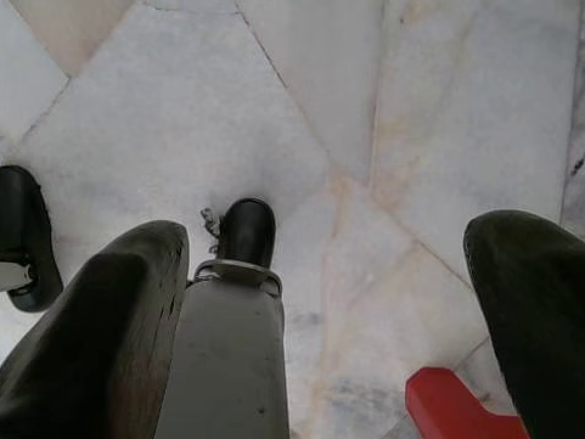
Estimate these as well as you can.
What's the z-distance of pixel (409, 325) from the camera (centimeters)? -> Close to 69.4 cm.
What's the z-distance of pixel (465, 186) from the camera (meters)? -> That's 0.655 m.
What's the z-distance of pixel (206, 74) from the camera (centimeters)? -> I'd estimate 60.6 cm.
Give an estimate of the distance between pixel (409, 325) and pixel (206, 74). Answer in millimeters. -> They're about 434 mm apart.
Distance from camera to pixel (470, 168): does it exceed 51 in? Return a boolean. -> False
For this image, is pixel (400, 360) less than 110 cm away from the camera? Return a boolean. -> True
